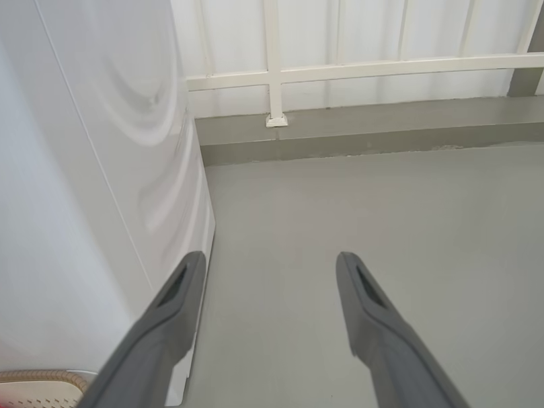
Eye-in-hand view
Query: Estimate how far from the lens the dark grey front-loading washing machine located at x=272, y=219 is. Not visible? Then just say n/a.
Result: n/a
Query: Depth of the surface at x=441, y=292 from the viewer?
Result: 56.9 centimeters
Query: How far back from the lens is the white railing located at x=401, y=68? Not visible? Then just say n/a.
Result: 94.2 centimeters
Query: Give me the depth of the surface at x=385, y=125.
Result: 99.9 centimeters
